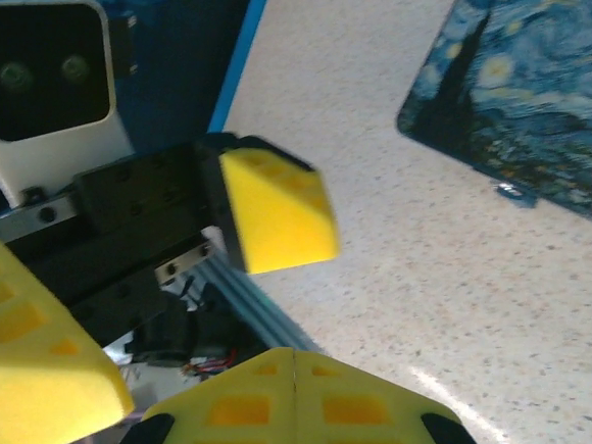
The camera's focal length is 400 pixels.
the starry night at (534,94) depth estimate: 240mm
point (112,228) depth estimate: 157mm
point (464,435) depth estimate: 58mm
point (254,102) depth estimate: 645mm
